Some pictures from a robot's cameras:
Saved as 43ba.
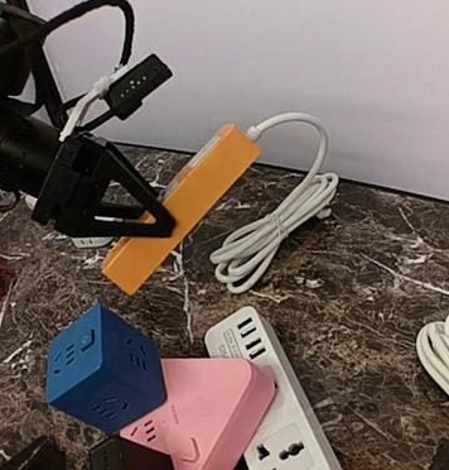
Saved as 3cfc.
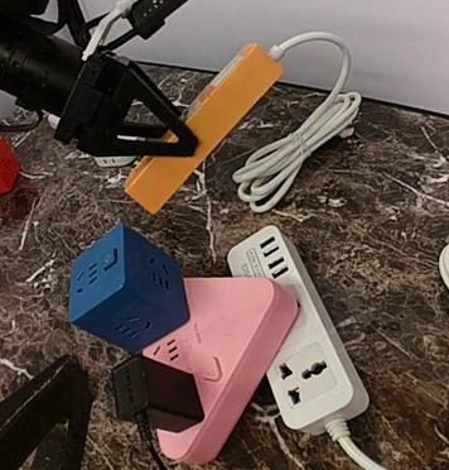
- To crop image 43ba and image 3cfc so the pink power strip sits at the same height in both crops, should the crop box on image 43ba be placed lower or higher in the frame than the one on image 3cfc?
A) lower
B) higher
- A
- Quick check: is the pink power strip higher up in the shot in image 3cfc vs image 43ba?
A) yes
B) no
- A
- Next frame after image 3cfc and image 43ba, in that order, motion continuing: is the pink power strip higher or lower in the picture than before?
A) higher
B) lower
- B
